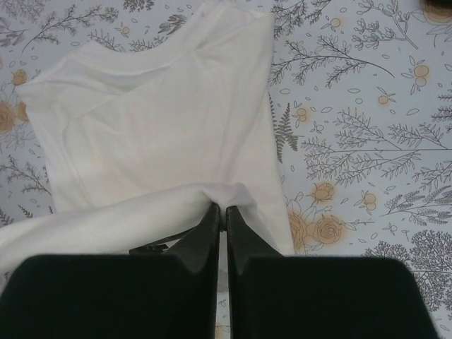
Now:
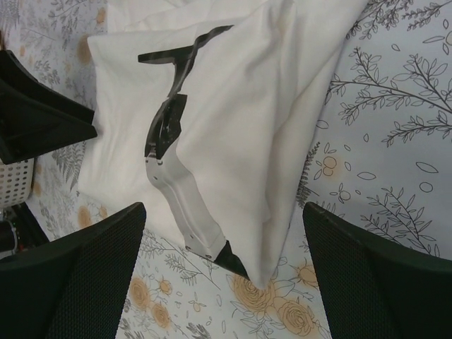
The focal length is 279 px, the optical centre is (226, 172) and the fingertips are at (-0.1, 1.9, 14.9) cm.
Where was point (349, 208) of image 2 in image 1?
[326, 134]
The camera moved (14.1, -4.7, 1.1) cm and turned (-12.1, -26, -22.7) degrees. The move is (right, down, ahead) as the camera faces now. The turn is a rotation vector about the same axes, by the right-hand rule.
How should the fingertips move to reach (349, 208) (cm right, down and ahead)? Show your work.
Same point in image 1: (326, 134)
Lens distortion: small
Corrected for the turn = (326, 134) rotated by (12.1, 26, 22.7) degrees = (545, 139)
Disparity in x = 545 - 349 = 196 px
Pixels from centre = 545 - 226 = 319 px
Depth = (focal length × move right - pixels from centre × move ahead) / disparity = (279 × 14.1 - 319 × 1.1) / 196 = (3933.9 - 350.9) / 196 = 3583 / 196 = 18.3 cm
Right of the camera = (x - centre x) × depth / focal length = (349 - 226) × 18.3 / 279 = 8.1 cm
Down from the camera = (y - centre y) × depth / focal length = (208 - 172) × 18.3 / 279 = 2.4 cm
From the fingertips = (right, down, depth) - fingertips = (8.1, 2.4, 18.3) - (-0.1, 1.9, 14.9) = (8.2, 0.5, 3.4) cm
If I closed now, would that point be between the fingertips? no
